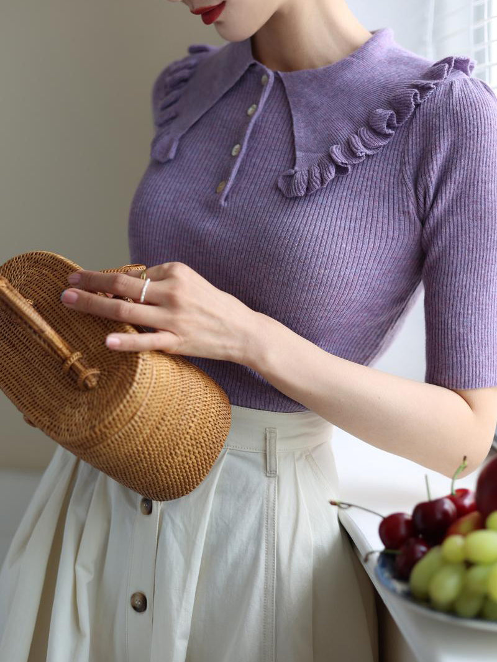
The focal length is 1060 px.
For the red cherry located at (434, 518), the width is 0.9 inches.
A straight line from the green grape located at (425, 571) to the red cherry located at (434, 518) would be 1.2 inches long.
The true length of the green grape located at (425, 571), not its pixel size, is 1.1 inches.
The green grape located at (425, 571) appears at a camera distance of 20.2 inches.
